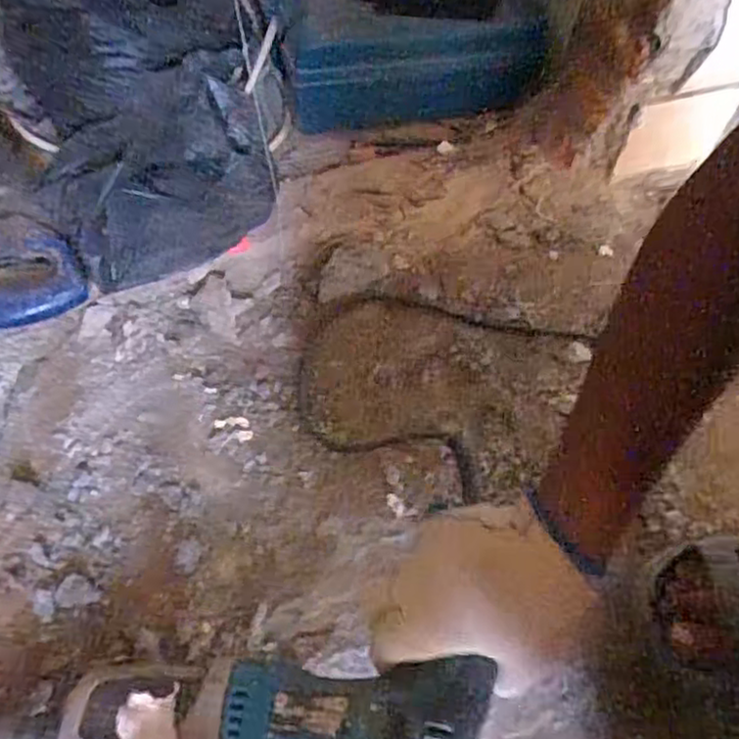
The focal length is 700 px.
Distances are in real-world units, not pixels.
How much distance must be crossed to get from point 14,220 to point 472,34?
542mm

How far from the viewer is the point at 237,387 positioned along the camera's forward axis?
0.678 metres

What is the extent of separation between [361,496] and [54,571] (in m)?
0.263

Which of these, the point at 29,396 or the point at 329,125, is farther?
the point at 329,125

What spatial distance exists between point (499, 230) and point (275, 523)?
1.301ft

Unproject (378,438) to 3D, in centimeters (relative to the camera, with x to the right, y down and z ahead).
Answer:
(0.8, 6.2, 65.8)

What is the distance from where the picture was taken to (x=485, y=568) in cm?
44.7

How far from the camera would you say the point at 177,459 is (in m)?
0.641

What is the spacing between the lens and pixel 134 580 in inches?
23.01

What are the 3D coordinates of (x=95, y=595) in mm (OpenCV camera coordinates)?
(-220, 179, 574)

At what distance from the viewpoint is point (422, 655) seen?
1.464 feet

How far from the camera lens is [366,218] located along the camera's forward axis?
2.461 feet

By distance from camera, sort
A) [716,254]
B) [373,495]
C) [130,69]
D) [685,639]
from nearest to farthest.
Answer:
[716,254], [685,639], [373,495], [130,69]

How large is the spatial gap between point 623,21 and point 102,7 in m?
0.495

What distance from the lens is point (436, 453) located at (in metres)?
0.654

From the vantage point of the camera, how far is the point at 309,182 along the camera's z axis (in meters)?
0.762

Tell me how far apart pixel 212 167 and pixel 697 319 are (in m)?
0.508

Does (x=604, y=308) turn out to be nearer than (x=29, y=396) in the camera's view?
No

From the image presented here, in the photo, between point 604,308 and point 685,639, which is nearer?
point 685,639

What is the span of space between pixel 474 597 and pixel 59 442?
0.409m

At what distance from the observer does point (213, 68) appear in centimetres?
72.9

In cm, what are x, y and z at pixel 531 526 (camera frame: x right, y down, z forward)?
(10.2, 9.8, 45.6)

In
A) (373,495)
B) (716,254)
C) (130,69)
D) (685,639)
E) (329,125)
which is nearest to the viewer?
(716,254)
